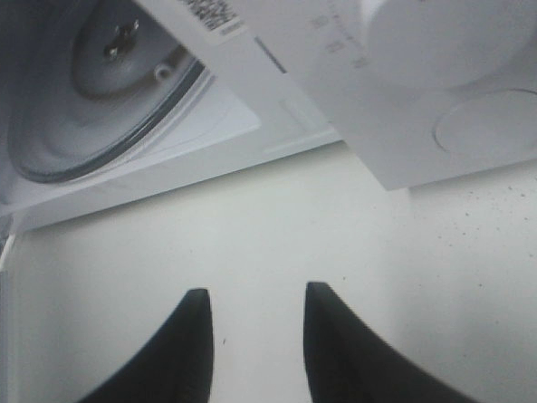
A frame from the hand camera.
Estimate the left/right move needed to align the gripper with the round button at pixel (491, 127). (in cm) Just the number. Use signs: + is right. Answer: 6.9
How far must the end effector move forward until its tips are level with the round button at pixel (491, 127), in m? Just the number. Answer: 0.040
